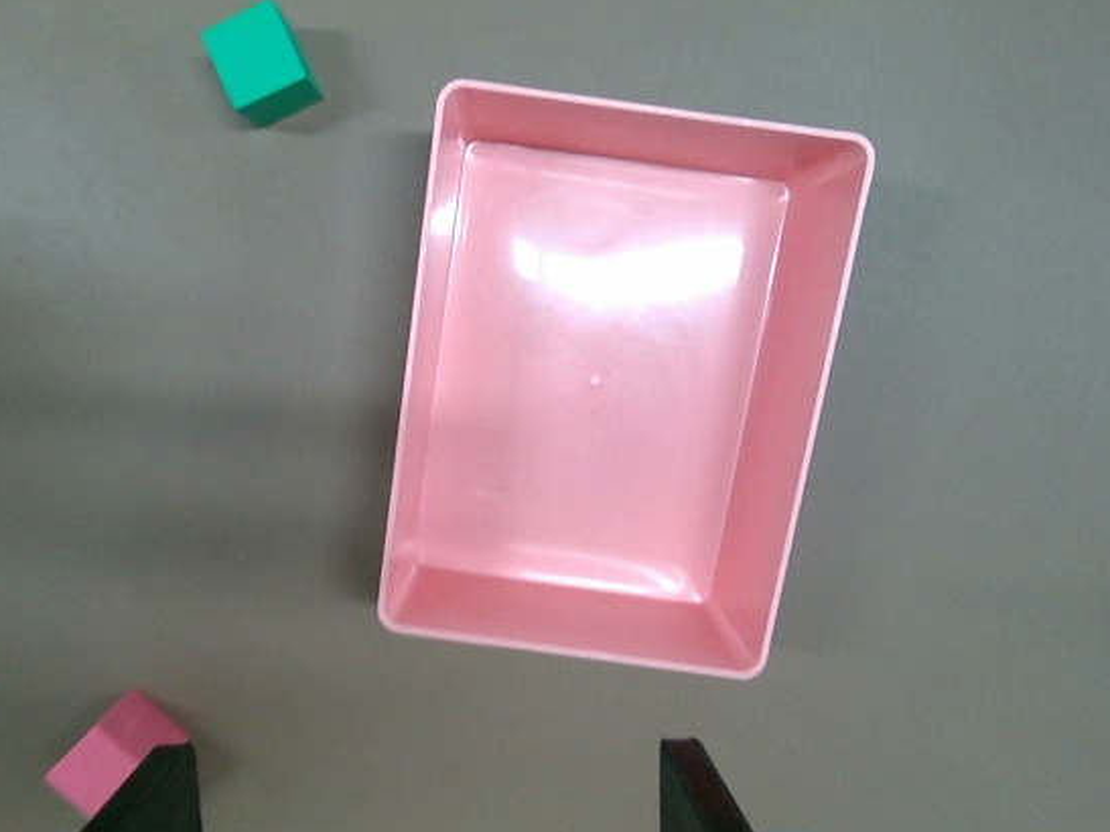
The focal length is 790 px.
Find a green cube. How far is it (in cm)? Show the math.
Pixel: (260, 61)
Opposite edges: (221, 86), (301, 46)
Size in the image = sqrt((301 - 221)^2 + (86 - 46)^2) = 89 px
Physical size ≈ 5.4 cm
Depth = focal length * physical size / size in the image = 790 * 5.4 / 89 = 47.9 cm
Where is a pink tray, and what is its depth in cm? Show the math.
Pixel: (417, 443)
Opposite edges: (582, 656), (658, 111)
Size in the image = sqrt((658 - 582)^2 + (656 - 111)^2) = 550 px
Physical size ≈ 32.2 cm
Depth = focal length * physical size / size in the image = 790 * 32.2 / 550 = 46.3 cm
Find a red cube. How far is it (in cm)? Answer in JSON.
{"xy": [112, 757], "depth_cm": 55.6}
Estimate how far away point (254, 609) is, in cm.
59.1
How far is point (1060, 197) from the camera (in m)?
0.517
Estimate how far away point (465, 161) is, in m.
0.522
